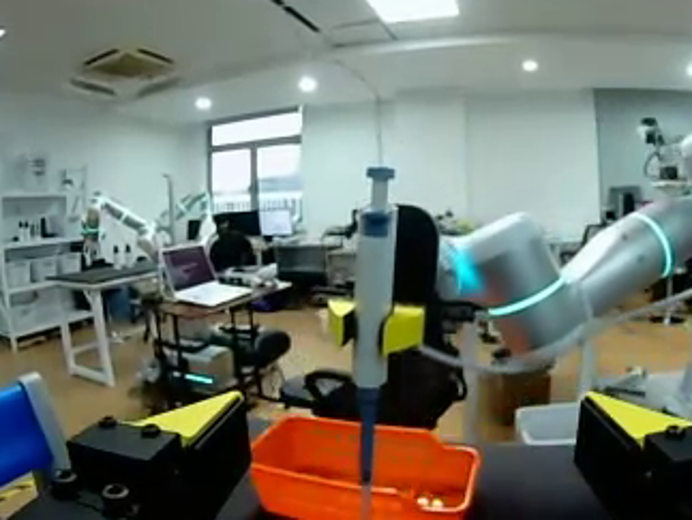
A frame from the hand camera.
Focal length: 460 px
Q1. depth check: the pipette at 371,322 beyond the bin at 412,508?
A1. Nope

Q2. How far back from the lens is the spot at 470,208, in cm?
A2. Around 515.5 centimetres.

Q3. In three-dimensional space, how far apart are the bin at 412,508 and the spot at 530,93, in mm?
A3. Looks like 5309 millimetres.

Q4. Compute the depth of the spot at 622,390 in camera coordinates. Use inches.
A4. Maybe 79.6 inches.

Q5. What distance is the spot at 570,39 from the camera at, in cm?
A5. That's 312.6 centimetres.

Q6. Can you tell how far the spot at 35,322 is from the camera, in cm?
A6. Roughly 373.0 centimetres.

